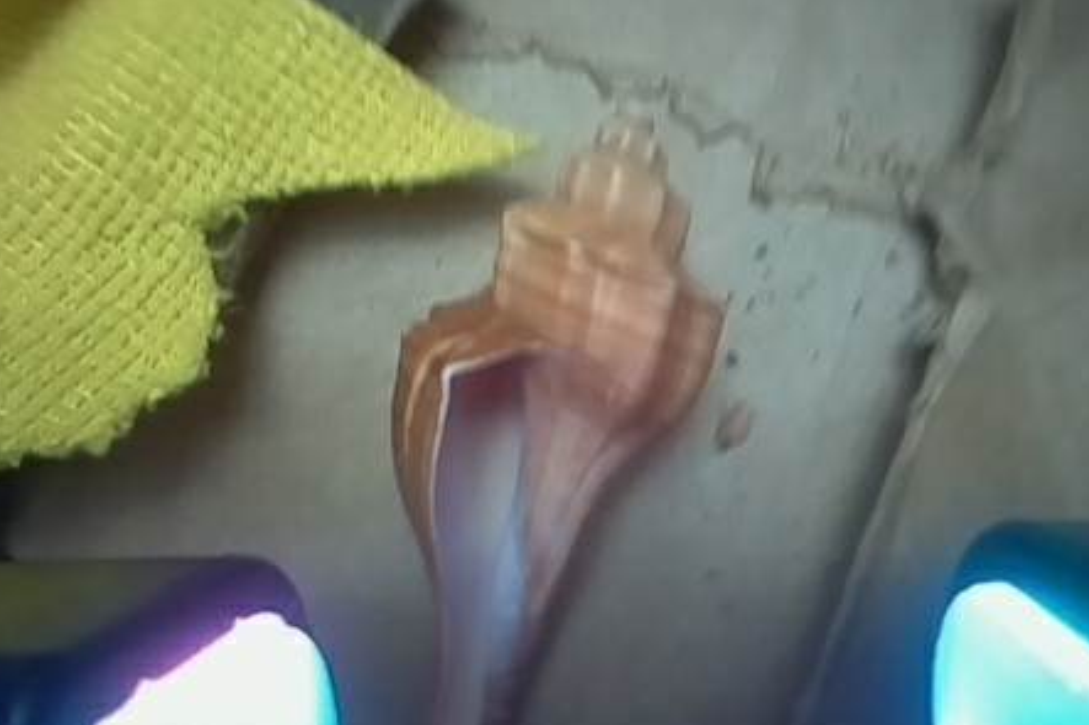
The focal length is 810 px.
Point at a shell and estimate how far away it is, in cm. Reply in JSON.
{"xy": [534, 384], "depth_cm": 7.8}
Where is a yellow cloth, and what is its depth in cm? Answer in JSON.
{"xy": [79, 74], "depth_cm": 8.0}
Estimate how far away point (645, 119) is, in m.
0.097
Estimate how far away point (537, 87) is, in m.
0.097
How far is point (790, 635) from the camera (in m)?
0.093
